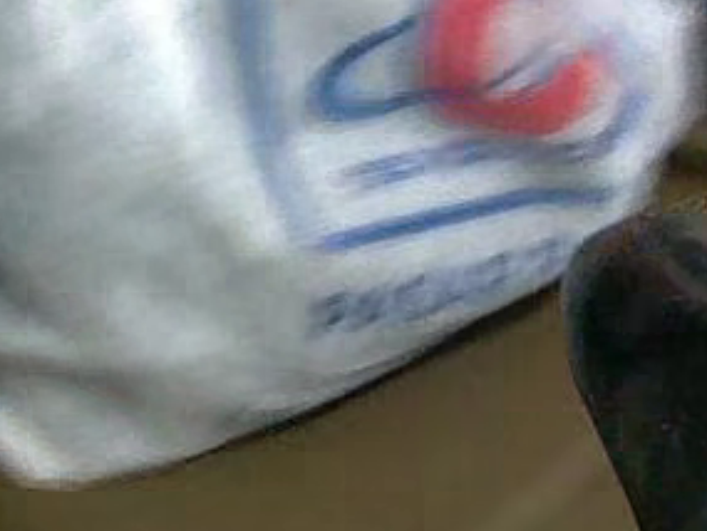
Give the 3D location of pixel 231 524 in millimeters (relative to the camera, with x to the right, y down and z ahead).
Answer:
(-34, 71, 279)

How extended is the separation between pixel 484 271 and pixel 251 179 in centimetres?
7.8

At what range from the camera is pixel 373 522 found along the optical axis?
27.5 centimetres

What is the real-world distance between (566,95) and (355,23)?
6.8 cm

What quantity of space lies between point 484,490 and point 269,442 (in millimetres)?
66

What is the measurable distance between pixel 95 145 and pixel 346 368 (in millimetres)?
97

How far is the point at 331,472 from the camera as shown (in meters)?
0.29

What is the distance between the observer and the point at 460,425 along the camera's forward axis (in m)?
0.31

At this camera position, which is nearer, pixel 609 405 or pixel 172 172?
pixel 609 405

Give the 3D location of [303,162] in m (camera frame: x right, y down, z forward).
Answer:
(-0.014, -0.029, 0.282)

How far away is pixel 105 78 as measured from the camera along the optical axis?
257 mm

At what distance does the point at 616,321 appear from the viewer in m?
0.10

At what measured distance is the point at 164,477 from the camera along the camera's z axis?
0.979ft

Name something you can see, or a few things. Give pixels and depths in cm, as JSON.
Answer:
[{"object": "white plastic bag", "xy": [358, 65], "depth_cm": 27.8}]

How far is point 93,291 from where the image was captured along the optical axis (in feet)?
0.85

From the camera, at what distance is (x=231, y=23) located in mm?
267
